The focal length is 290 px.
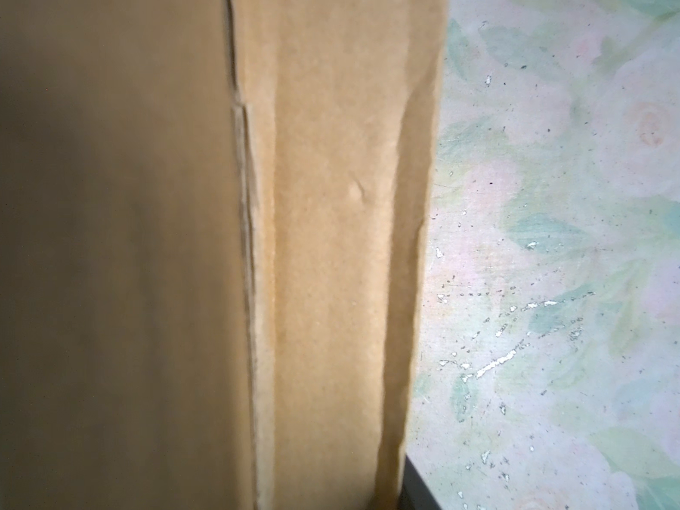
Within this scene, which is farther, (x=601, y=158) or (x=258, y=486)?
(x=601, y=158)

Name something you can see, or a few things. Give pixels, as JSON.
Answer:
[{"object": "paper box", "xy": [322, 265]}]

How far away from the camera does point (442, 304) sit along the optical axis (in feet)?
0.72

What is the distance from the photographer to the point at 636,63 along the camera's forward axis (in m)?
0.21

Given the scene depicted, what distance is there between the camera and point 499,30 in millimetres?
218

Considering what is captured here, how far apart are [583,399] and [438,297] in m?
0.12

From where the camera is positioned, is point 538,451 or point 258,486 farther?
point 538,451

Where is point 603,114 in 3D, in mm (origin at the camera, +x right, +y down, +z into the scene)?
(176, -87, 216)

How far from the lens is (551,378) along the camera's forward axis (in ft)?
0.71

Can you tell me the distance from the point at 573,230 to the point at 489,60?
125 millimetres

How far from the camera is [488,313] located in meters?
0.22

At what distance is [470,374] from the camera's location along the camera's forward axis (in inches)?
8.67

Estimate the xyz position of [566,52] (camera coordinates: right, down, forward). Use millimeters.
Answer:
(150, -126, 217)

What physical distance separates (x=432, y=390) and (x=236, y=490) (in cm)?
18.4

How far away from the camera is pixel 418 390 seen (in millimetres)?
222

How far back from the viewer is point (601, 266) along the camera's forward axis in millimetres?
216

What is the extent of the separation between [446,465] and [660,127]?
26.5 centimetres
